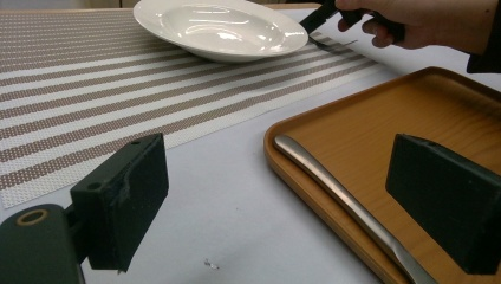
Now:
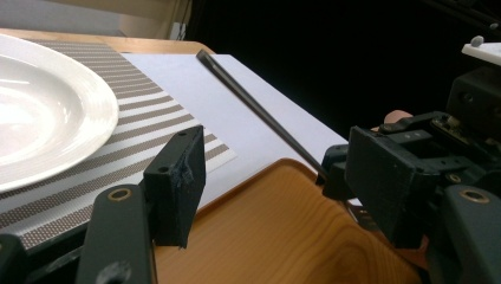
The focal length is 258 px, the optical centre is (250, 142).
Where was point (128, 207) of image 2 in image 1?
on the gripper
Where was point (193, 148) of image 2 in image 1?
on the gripper
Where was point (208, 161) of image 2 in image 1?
[365, 69]
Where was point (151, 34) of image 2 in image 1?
hidden
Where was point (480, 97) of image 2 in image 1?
out of view
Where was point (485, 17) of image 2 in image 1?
out of view
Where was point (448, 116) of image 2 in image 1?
moved
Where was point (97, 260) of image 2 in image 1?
on the gripper
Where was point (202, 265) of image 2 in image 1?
[389, 116]
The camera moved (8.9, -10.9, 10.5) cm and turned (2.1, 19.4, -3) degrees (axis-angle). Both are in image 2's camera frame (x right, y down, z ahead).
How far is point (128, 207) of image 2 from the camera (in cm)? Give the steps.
In image 1: it moves with the camera, so can't triangulate
Depth by eye ≈ 6.5 cm
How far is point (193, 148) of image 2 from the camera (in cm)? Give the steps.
In image 1: it moves with the camera, so can't triangulate
Depth by eye ≈ 9.2 cm
